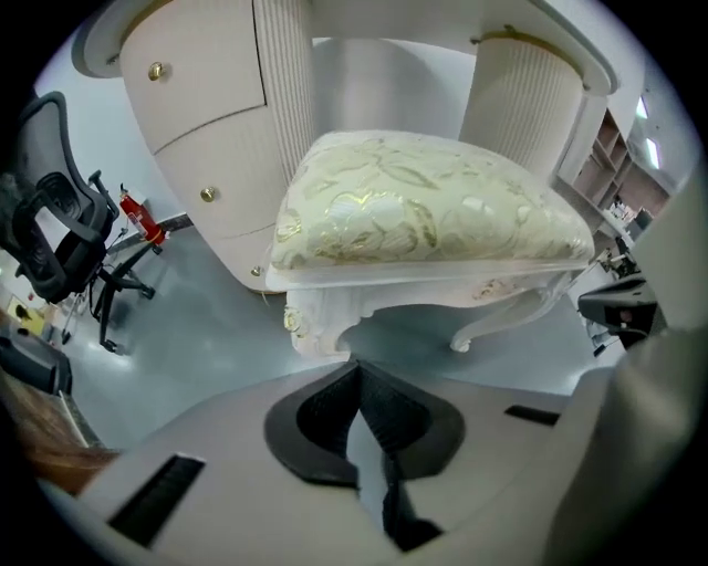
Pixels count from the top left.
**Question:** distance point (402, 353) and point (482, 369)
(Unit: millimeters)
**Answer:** Best guess: 270mm.

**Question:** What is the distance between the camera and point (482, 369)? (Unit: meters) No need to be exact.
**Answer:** Somewhere near 0.40m.

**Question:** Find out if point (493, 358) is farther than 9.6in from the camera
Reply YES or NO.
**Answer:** YES

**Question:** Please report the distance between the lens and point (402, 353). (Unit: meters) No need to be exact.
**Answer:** I'd say 0.44m.

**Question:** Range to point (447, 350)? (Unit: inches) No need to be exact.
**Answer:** That's 17in.

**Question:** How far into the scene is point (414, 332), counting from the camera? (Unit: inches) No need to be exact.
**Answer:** Its depth is about 18in.

